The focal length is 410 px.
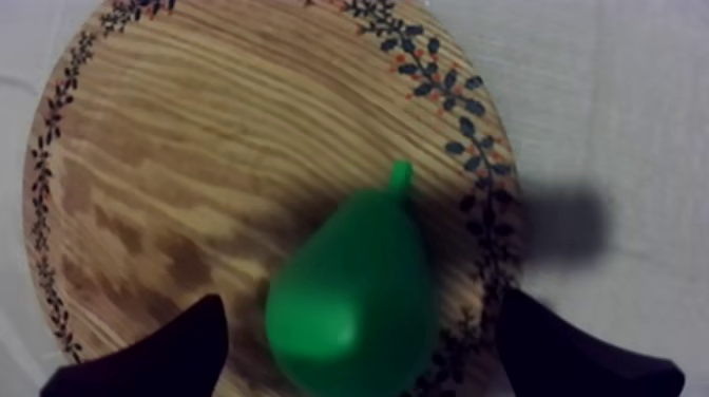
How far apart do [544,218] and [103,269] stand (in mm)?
266

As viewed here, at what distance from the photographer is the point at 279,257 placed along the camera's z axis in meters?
0.206

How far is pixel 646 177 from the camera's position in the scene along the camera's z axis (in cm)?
16.5

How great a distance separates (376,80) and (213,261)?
5.06 inches

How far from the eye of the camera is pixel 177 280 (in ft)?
0.726

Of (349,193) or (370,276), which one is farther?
(349,193)

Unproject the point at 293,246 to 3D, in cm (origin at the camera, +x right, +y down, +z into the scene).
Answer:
(-3.0, 2.2, 20.3)

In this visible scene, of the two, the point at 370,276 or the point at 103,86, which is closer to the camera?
the point at 370,276

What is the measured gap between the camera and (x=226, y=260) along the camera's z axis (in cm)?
21.3

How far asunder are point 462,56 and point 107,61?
21.5cm

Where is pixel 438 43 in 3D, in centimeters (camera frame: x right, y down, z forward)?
(3.8, -7.1, 17.1)

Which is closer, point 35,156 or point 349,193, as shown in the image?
point 349,193

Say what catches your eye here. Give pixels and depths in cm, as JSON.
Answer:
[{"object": "board", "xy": [211, 137], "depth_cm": 20.8}, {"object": "bright green pear", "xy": [353, 264], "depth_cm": 14.0}]

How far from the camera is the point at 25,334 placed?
0.272 metres

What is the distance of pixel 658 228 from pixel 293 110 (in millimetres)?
197

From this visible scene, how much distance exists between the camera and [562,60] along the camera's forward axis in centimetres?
16.9

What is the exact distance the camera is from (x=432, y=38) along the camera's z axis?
0.562ft

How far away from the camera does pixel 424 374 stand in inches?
7.35
